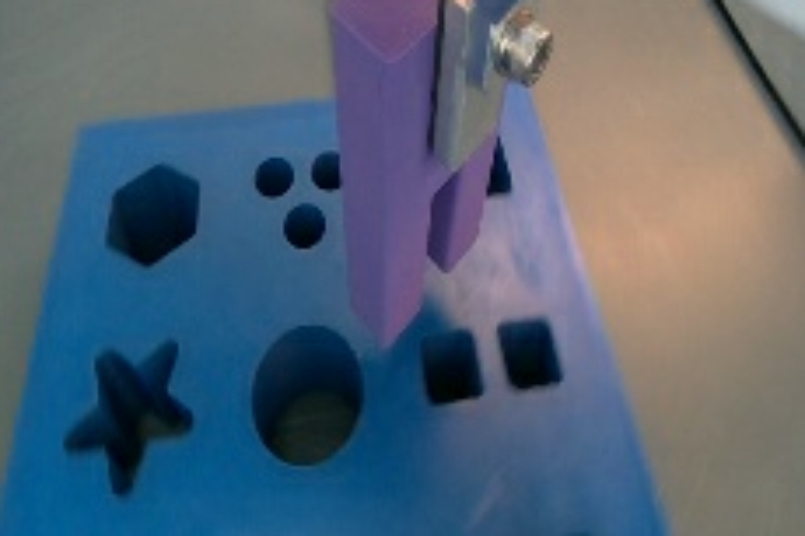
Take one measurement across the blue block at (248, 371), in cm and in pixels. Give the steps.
True span ≈ 22.6 cm
Edge pixels: (33, 371), (614, 371)
Span in pixels = 614 - 33 = 581 px
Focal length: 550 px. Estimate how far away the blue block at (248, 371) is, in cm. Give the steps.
Distance = focal length · true span / span in pixels = 550 · 22.6 / 581 = 21.4 cm
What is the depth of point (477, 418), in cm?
20.6
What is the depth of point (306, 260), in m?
0.235
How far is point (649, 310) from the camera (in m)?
0.287
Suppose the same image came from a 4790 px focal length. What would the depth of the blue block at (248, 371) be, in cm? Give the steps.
Distance = focal length · true span / span in pixels = 4790 · 22.6 / 581 = 186.3 cm
